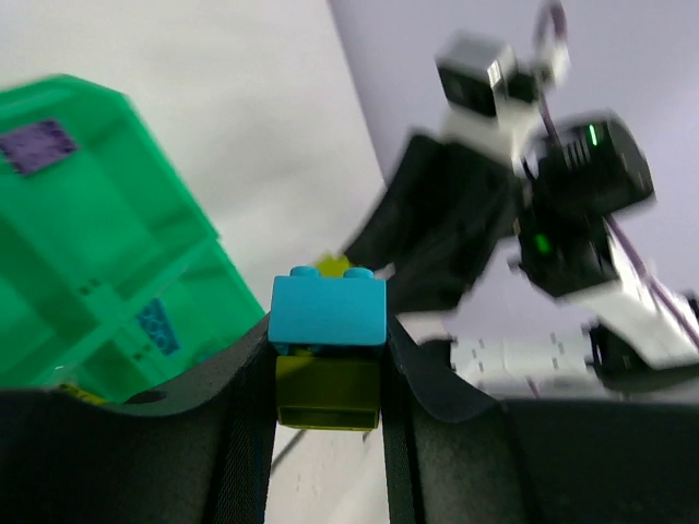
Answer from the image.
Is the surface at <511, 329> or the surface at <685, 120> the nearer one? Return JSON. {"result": "surface at <685, 120>"}
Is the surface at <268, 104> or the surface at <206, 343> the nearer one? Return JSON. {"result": "surface at <206, 343>"}
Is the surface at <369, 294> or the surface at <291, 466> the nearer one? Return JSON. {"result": "surface at <369, 294>"}
